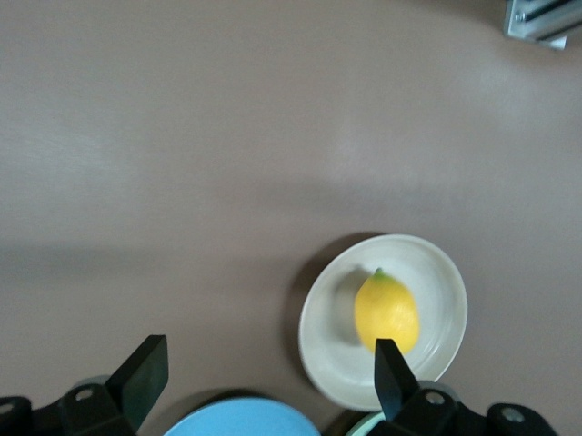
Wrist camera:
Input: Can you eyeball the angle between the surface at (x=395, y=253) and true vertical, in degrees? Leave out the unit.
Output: 67
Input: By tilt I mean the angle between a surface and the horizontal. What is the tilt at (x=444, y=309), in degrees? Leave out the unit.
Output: 23
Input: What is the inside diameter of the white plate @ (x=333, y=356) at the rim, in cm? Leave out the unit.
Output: 19.0
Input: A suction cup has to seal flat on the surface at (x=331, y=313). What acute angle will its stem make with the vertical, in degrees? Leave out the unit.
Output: 5
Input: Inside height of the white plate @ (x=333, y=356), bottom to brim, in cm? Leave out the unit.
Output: 2.0
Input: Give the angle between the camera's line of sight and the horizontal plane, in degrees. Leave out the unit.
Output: 76
